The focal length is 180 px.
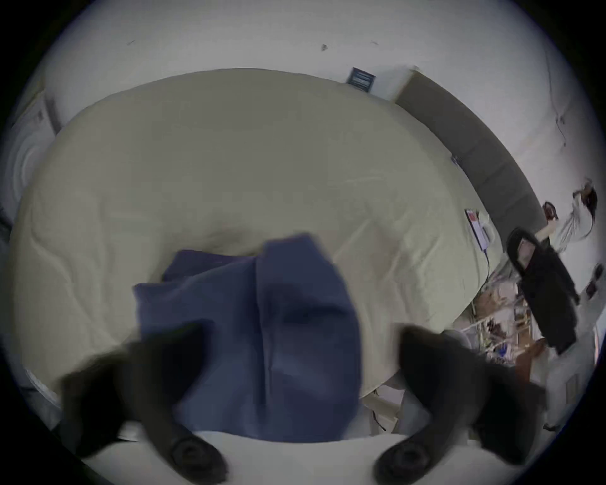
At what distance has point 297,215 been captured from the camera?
235mm

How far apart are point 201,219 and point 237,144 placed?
0.515 ft

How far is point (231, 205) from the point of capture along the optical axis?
0.699 ft

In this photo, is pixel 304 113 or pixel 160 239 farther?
pixel 304 113

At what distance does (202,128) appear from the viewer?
26.1cm

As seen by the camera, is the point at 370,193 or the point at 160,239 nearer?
the point at 160,239

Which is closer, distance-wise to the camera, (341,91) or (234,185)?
(234,185)

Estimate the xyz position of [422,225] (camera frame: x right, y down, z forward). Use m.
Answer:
(0.250, -0.037, 0.321)

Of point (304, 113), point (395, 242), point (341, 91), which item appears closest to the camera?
point (395, 242)

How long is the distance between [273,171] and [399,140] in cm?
49.1

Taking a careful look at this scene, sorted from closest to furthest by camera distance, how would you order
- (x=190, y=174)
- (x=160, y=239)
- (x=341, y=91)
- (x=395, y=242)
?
(x=160, y=239) < (x=190, y=174) < (x=395, y=242) < (x=341, y=91)

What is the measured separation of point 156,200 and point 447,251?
0.551m

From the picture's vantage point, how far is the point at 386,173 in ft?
1.159

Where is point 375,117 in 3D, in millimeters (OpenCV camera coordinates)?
(269, -467, 524)

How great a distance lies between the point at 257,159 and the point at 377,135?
39.0 cm

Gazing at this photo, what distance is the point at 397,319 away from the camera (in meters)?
0.223

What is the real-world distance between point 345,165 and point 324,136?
0.097 metres

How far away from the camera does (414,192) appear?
364 mm

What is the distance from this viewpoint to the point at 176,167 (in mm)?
212

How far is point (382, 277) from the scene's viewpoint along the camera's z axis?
0.242 metres

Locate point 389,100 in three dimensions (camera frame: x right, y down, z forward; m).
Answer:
(0.574, -0.949, 0.842)

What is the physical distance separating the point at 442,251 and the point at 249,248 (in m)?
0.385

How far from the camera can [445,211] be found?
0.390 meters
